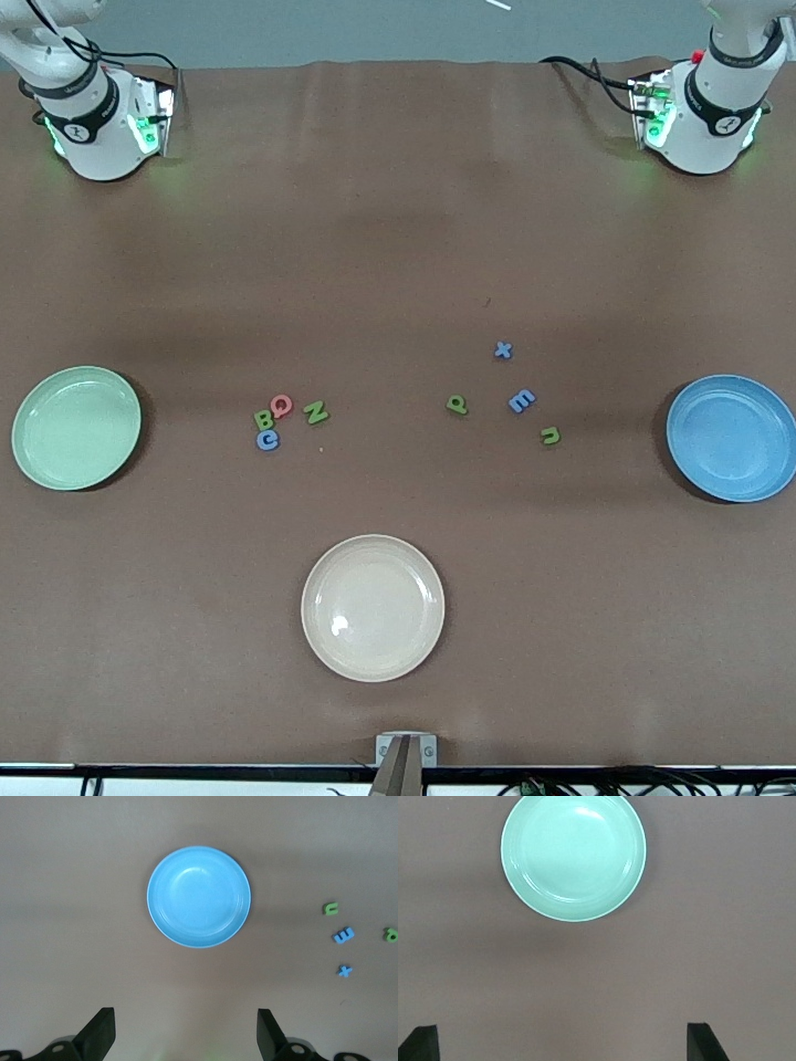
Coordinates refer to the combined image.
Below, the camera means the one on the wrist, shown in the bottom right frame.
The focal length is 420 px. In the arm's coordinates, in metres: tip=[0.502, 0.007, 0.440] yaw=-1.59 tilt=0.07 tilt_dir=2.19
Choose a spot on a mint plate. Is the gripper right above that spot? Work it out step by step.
Mint plate: at (574, 849)
Where the gripper would land: (598, 871)
Offset right in the picture ≈ -0.033 m
Offset up in the picture ≈ 0.031 m
Picture right, in the arm's axes = (cos(yaw), sin(yaw)) = (cos(-1.59), sin(-1.59)) = (-0.019, -1.000)
Picture up, in the arm's axes = (-sin(yaw), cos(yaw)) = (1.000, -0.019)
Move = offset right × picture right + offset up × picture up = -0.033 × (-0.019, -1.000) + 0.031 × (1.000, -0.019) = (0.032, 0.032) m
Target = tip + move = (0.502, 0.007) + (0.032, 0.032) = (0.534, 0.039) m
Length of the move = √(0.032² + 0.032²) = 0.045 m
Lined up (within 0.02 m)? 0.045 ≥ 0.02, so no
